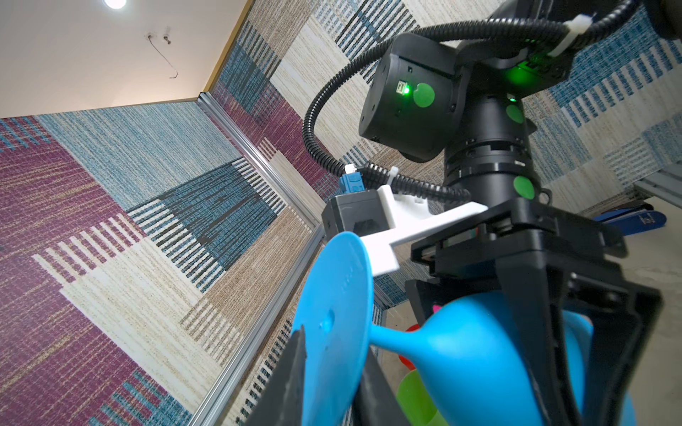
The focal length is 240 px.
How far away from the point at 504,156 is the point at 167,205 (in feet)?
1.981

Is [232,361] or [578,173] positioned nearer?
[232,361]

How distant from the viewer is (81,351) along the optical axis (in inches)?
13.43

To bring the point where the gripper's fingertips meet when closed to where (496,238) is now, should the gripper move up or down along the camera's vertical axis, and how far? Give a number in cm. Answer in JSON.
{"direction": "up", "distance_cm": 3.5}

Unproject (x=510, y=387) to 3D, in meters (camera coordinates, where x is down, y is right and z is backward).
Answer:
(0.072, 0.078, -0.102)

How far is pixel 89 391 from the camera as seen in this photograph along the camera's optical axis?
330 millimetres

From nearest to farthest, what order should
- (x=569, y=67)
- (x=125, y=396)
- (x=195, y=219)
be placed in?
1. (x=569, y=67)
2. (x=125, y=396)
3. (x=195, y=219)

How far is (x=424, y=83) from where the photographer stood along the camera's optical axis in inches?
6.56

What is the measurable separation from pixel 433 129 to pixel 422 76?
0.115 feet

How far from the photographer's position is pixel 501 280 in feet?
0.371

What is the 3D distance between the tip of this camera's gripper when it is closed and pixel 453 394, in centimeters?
6.5

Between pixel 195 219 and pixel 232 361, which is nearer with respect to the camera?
pixel 232 361

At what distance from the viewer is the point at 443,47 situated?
0.569 ft

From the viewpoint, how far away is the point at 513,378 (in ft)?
0.336

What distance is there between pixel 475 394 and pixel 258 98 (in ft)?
2.620

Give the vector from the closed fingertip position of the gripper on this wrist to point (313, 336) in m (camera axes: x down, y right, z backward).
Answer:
(0.000, -0.005, -0.006)

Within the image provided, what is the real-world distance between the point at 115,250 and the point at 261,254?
1.008ft

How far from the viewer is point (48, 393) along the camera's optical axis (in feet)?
1.002

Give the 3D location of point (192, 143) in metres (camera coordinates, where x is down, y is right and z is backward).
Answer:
(-0.165, -0.380, -0.673)

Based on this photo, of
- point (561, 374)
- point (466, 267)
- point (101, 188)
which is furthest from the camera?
point (101, 188)

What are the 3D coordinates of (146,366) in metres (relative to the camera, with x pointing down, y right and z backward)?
(0.242, -0.291, -0.383)

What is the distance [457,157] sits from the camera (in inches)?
7.06

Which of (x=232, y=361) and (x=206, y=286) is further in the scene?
(x=206, y=286)

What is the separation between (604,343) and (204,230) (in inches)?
24.40

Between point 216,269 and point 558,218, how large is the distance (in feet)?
1.890

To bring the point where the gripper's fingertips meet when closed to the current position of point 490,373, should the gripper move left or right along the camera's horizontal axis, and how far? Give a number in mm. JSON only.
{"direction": "right", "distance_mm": 72}

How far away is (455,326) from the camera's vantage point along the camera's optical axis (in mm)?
117
